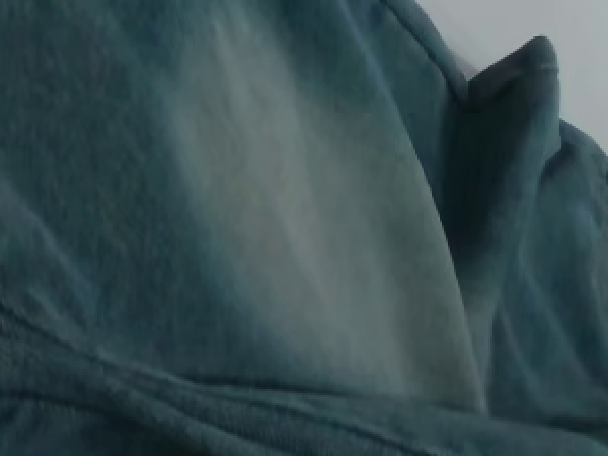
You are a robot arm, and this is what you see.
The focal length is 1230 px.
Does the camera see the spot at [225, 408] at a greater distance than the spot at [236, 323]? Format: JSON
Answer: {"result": false}
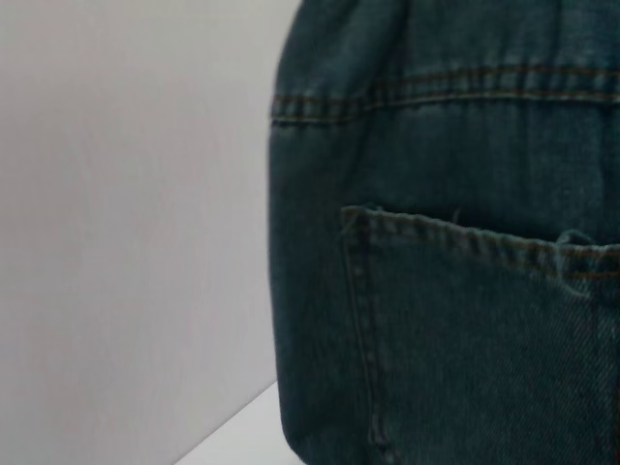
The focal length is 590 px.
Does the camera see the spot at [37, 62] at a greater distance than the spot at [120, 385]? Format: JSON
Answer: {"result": false}
